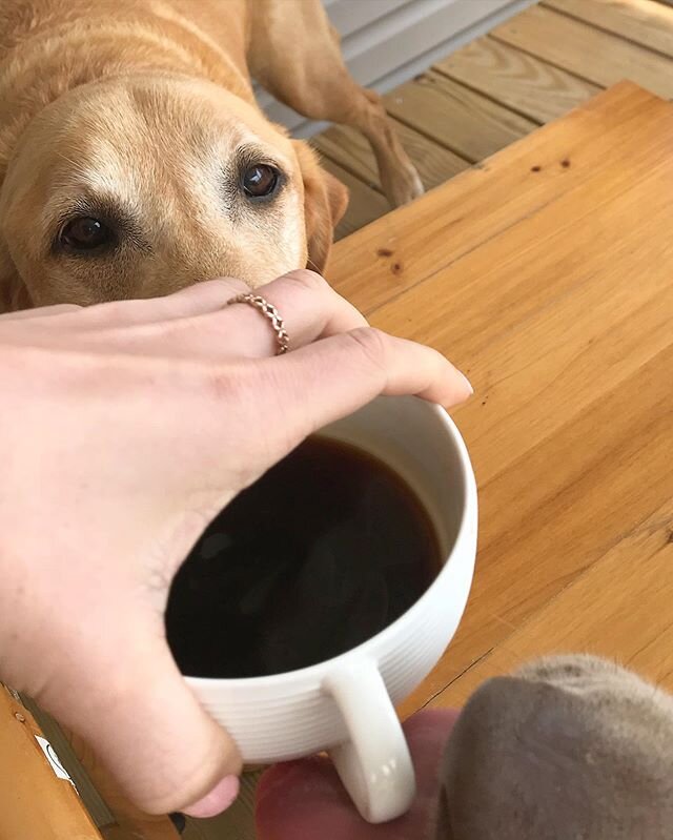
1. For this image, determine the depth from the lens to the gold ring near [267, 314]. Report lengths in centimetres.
39.6 cm.
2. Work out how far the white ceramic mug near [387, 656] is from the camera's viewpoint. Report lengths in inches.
Somewhere near 13.2 in.
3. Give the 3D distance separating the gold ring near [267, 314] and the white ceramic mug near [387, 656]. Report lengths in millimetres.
They're about 119 mm apart.
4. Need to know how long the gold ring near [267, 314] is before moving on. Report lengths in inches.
Roughly 0.9 in at its longest.
